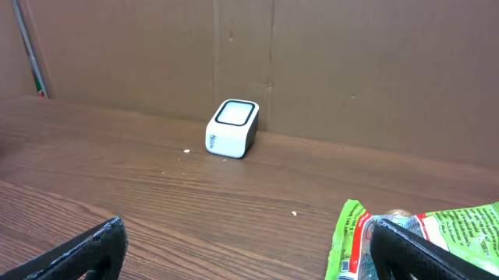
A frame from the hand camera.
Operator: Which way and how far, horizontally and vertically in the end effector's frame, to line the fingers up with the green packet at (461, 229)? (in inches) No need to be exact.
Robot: Right 8 inches, then down 4 inches.
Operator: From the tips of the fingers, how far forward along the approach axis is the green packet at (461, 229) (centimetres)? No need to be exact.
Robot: 11 centimetres.
